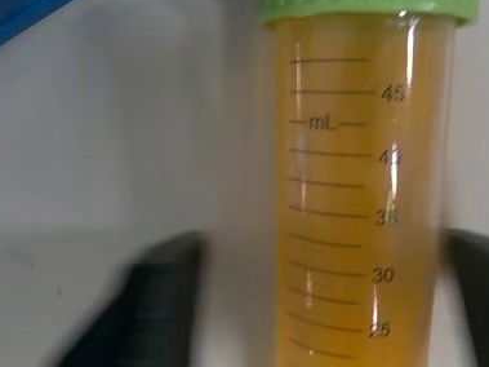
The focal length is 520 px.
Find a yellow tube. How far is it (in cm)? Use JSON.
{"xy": [360, 78], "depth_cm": 8.3}
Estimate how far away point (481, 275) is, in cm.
9.0
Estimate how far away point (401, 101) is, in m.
0.083
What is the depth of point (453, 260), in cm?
10.3
